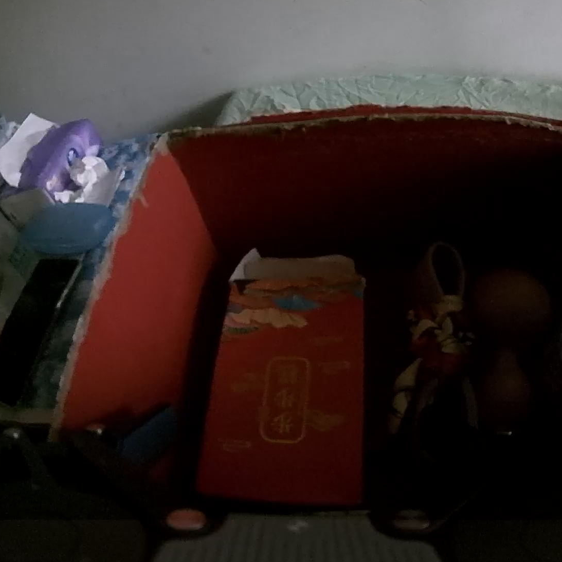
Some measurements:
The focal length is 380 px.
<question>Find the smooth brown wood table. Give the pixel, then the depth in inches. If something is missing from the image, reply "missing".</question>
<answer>missing</answer>
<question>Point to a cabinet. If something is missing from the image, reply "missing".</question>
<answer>missing</answer>
